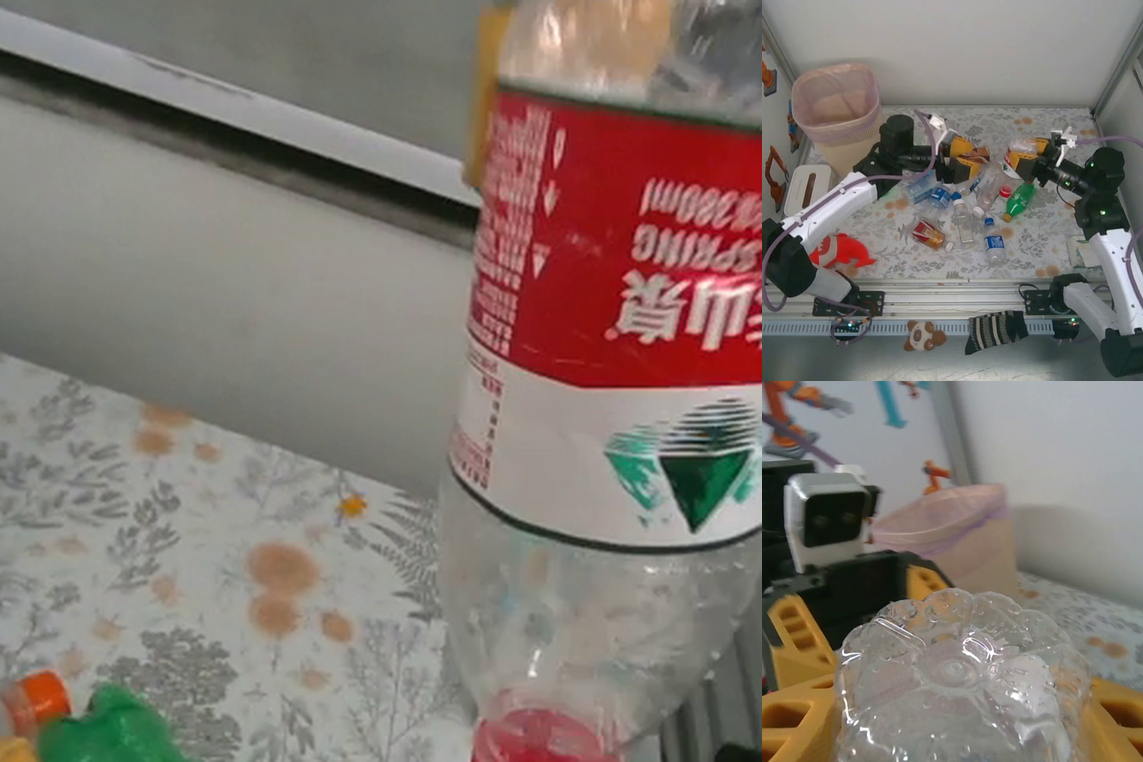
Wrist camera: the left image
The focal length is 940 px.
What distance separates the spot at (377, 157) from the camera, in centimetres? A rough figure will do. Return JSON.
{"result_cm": 69}
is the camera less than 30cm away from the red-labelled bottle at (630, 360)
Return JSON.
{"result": true}
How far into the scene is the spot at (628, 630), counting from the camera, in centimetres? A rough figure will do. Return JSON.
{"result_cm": 15}
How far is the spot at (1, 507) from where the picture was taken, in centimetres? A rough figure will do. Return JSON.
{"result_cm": 57}
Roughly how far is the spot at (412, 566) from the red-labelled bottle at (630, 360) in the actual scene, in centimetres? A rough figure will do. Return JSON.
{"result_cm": 51}
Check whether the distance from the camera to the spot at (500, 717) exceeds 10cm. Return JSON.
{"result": true}
